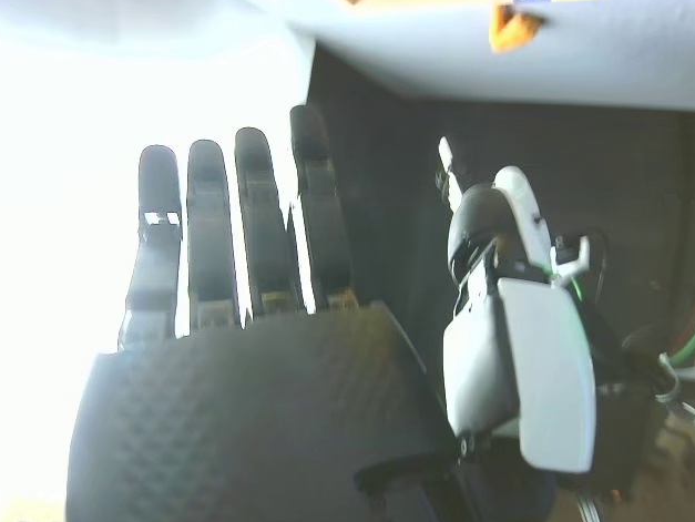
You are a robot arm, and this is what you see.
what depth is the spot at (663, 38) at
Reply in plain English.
Somewhere near 367 mm.
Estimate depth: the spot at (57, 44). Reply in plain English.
336 mm from the camera.
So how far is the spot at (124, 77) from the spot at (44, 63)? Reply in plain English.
The distance is about 75 mm.
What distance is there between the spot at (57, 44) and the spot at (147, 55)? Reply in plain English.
approx 88 mm
